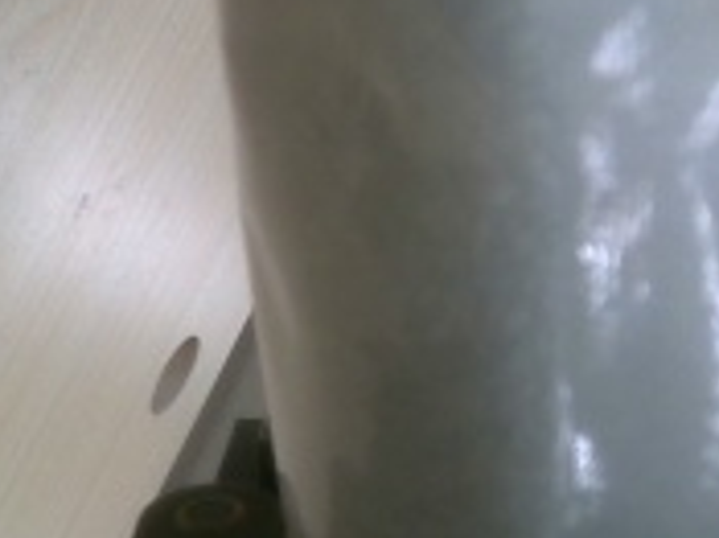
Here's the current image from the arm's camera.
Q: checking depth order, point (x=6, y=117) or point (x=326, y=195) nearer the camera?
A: Point (x=326, y=195)
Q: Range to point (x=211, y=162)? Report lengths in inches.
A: 17.2 in
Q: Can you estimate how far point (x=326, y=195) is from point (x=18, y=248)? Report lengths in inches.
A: 10.6 in
